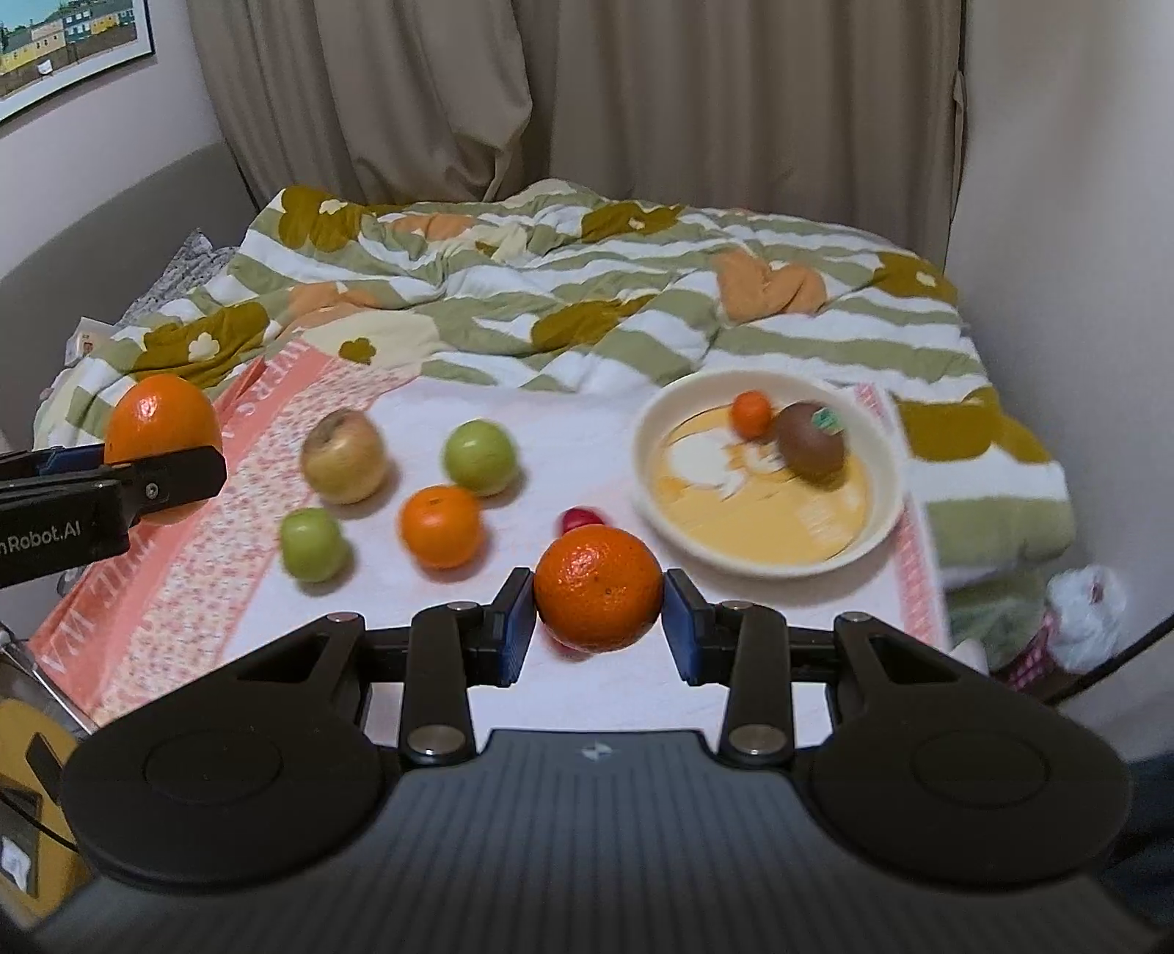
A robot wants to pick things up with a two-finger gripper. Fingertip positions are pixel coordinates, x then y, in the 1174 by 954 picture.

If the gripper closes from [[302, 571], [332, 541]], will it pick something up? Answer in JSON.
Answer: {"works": false, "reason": "too_narrow"}

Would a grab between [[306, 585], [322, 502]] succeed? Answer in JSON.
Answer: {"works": false, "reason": "blocked"}

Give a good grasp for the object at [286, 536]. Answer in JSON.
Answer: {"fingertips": [[279, 586], [356, 527]]}

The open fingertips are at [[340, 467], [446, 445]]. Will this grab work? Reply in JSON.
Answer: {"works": false, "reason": "finger_hits_object"}

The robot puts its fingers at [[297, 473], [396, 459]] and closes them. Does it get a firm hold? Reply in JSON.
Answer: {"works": true}

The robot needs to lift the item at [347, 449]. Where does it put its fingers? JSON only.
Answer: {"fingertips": [[296, 490], [395, 436]]}

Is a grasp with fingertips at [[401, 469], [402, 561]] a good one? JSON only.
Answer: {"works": false, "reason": "slips"}

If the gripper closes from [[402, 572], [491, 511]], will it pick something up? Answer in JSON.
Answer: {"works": true}

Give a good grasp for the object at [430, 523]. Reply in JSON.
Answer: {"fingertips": [[394, 562], [497, 517]]}

